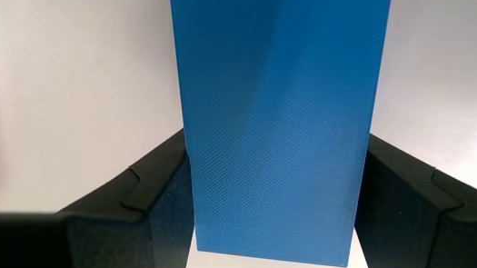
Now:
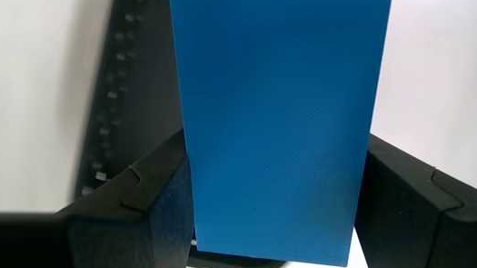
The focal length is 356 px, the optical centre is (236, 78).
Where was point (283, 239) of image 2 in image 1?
moved
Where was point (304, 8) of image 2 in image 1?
moved
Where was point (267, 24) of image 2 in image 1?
moved
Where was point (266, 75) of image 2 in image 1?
moved
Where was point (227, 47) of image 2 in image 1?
moved
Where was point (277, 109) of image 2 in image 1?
moved
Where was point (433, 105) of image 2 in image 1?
out of view
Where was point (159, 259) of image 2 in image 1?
on the gripper
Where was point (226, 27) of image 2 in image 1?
moved
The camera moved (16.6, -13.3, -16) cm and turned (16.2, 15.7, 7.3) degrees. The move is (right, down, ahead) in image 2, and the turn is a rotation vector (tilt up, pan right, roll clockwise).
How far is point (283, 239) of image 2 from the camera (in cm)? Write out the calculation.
Match in image 1: it moved, so can't triangulate
Depth by eye ≈ 9.2 cm
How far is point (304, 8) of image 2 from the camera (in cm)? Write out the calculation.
Match in image 1: it moved, so can't triangulate
Depth by eye ≈ 6.7 cm
